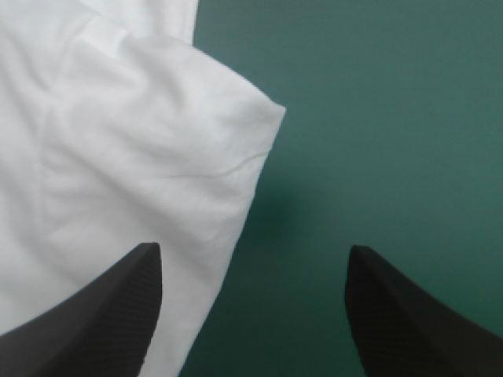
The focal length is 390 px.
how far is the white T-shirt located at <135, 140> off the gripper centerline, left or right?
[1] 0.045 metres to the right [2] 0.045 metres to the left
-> 2
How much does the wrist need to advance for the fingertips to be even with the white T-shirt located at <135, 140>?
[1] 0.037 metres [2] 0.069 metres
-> 1
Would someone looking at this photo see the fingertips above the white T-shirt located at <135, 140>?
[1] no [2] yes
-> 1
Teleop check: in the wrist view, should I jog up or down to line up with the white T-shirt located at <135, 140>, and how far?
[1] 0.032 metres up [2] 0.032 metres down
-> 1
